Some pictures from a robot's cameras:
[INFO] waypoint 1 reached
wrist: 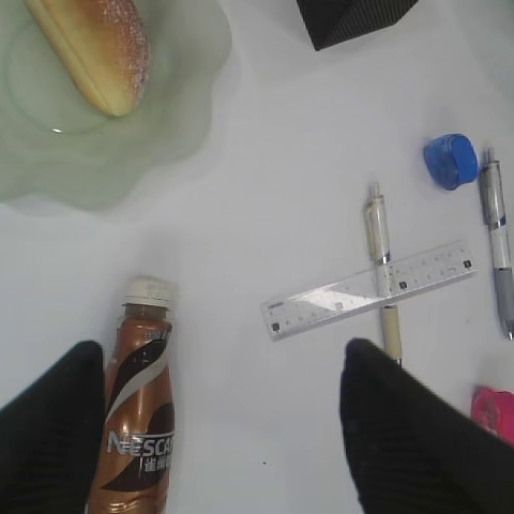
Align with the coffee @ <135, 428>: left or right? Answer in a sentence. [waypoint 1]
The answer is left.
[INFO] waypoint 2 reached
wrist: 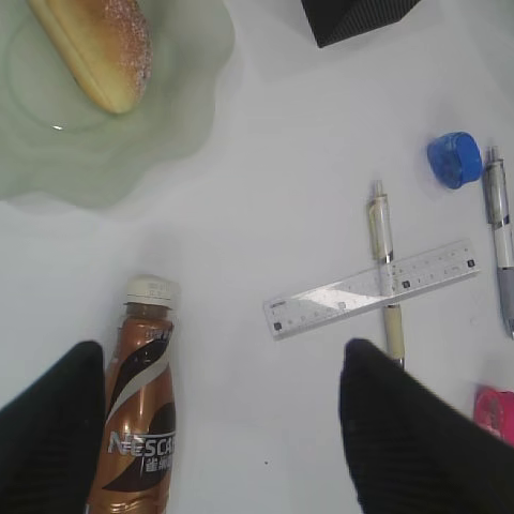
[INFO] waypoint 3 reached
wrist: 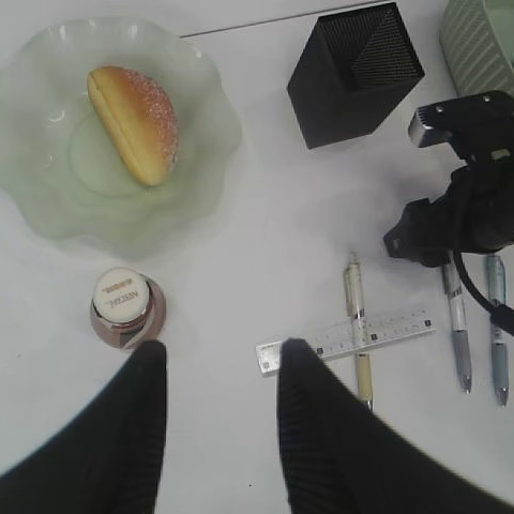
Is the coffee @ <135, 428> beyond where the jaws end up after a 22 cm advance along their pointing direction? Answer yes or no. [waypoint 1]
No.
